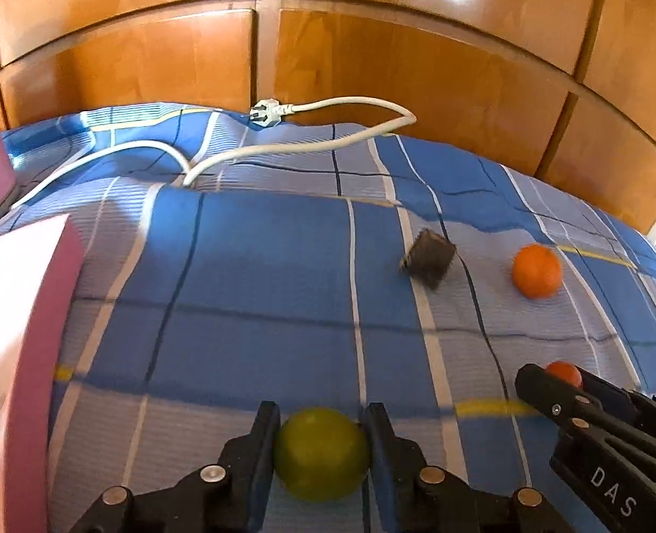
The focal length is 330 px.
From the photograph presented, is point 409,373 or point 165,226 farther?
point 165,226

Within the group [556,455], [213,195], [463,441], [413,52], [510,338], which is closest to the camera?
[556,455]

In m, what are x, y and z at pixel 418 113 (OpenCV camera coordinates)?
(0.106, -0.185, 0.351)

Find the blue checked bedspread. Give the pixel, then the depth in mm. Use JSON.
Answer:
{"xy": [243, 283], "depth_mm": 171}

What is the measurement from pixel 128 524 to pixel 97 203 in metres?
0.212

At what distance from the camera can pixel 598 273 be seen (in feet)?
0.805

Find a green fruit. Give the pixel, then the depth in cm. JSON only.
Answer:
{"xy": [322, 454], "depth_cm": 8.5}

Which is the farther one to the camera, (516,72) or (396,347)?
(516,72)

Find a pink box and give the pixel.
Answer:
(28, 326)

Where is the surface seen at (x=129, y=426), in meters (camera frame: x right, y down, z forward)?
(-0.082, 0.062, 0.104)

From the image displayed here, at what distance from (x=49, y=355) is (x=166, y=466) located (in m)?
0.078

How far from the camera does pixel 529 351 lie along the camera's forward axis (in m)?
0.165

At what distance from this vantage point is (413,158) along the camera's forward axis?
31.7 centimetres

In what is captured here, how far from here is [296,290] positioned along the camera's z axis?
0.172 m

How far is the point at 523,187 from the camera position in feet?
1.089

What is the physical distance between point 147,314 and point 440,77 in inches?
14.54

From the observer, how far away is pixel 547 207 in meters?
0.318

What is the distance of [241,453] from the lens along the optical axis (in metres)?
0.078

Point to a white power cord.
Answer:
(306, 146)

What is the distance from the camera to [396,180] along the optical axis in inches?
10.72

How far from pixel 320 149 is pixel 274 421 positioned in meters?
0.155
